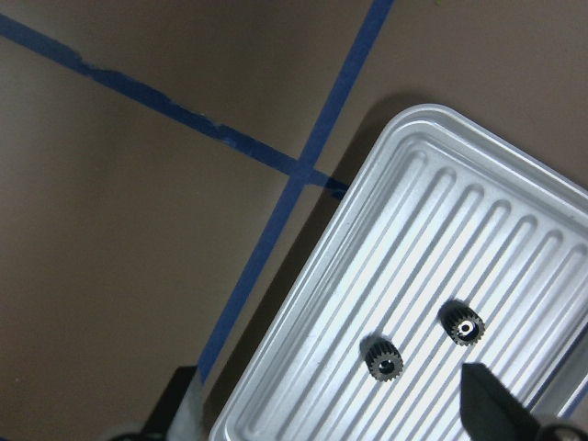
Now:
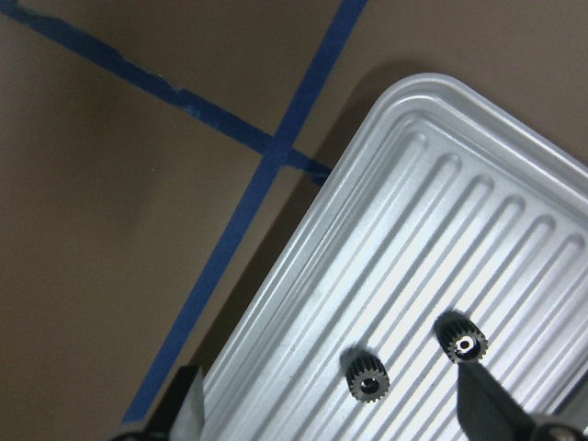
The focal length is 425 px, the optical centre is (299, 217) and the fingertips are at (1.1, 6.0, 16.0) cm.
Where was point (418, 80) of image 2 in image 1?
[417, 109]
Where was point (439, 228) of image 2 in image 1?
[440, 230]
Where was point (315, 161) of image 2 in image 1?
[333, 179]
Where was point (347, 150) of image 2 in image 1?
[361, 169]
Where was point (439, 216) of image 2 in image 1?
[439, 220]
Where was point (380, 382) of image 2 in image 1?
[395, 363]
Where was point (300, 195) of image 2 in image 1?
[322, 208]
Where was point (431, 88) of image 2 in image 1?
[428, 115]
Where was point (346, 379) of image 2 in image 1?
[365, 363]
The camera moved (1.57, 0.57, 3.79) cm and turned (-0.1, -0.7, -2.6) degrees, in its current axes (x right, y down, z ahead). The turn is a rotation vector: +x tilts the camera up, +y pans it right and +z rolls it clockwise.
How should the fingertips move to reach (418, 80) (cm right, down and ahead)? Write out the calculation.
In image 1: (417, 109)
Lens distortion: small
Corrected for the turn = (417, 109) rotated by (0.1, 0.7, 2.6) degrees = (427, 113)
Shift in y = 113 − 80 = 33 px
Pixels from centre = 113 − 217 = -104 px
Depth = (focal length × move down − pixels from centre × move ahead) ÷ shift = (425 × 0.57 − (-104) × 3.79) ÷ 33 = (242.25 − (-394.16)) ÷ 33 = 636.41 ÷ 33 = 19.3 cm
Right of the camera = (x − centre x) × depth ÷ focal length = (418 − 299) × 19.3 ÷ 425 = 5.4 cm
Down from the camera = (y − centre y) × depth ÷ focal length = (80 − 217) × 19.3 ÷ 425 = -6.2 cm
Offset = (right, down, depth) − fingertips = (5.4, -6.2, 19.3) − (1.1, 6.0, 16.0) = (4.3, -12.2, 3.3) cm
If I closed now, would that point be between the fingertips? no
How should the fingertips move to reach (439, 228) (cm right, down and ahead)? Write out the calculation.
In image 1: (440, 230)
Lens distortion: small
Corrected for the turn = (440, 230) rotated by (0.1, 0.7, 2.6) degrees = (445, 236)
Shift in y = 236 − 228 = 8 px, too small to triangulate
Estimated depth ≈ 21.2 cm
Right of the camera = (x − centre x) × depth ÷ focal length = (439 − 299) × 21.2 ÷ 425 = 7.0 cm
Down from the camera = (y − centre y) × depth ÷ focal length = (228 − 217) × 21.2 ÷ 425 = 0.5 cm
Offset = (right, down, depth) − fingertips = (7.0, 0.5, 21.2) − (1.1, 6.0, 16.0) = (5.9, -5.5, 5.2) cm
If I closed now, would that point be between the fingertips? no
